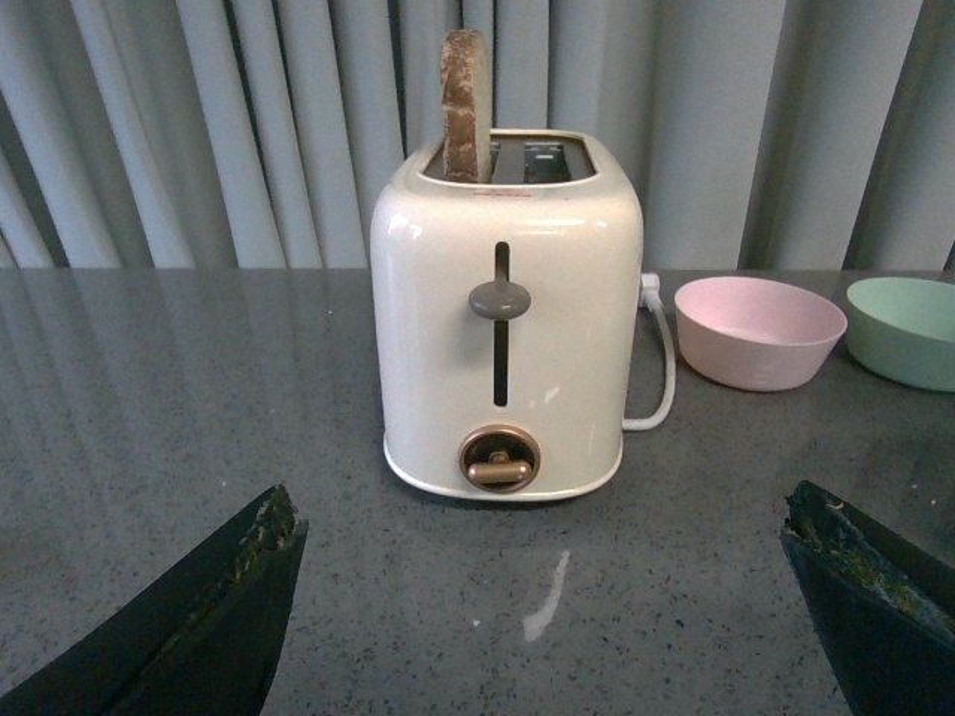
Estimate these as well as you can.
From the fingertips, the distance to the green bowl near (900,334) comes to 41.6 centimetres.
Relative to the gripper, the pink bowl near (773,321) is on the right.
Distance from the fingertips to the toaster: 15.5 centimetres.
The remaining forward travel before the fingers are even with the pink bowl near (773,321) is 35.1 centimetres.
